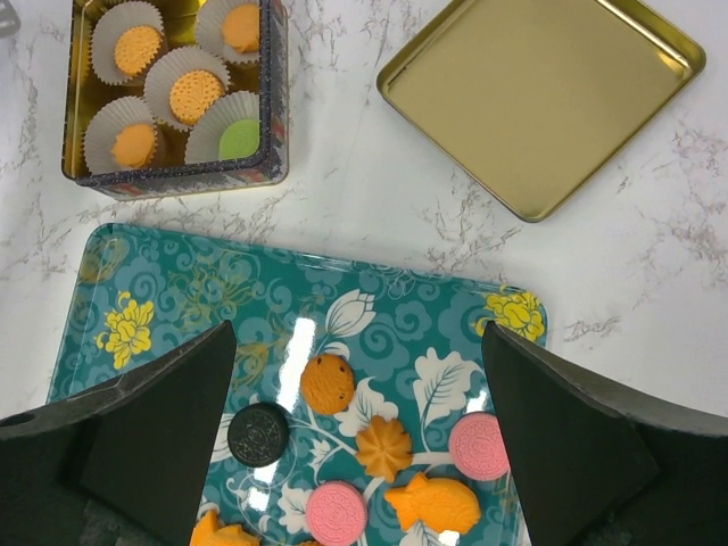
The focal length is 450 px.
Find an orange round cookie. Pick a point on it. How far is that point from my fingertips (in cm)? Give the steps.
Where the fingertips would meet: at (356, 336), depth: about 14.9 cm
Orange round cookie: at (328, 383), depth: about 32.6 cm
Forward = object depth - fingertip depth = 32.6 - 14.9 = 17.7 cm
Right of the fingertips: about -2.3 cm
Down from the fingertips: about 6.0 cm
Total distance = sqrt(forward^2 + right^2 + down^2) = sqrt(17.7^2 + (-2.3)^2 + 6.0^2) = 18.8 cm
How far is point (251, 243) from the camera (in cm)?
34.8
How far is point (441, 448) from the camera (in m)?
0.31
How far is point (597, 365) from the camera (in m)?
0.31
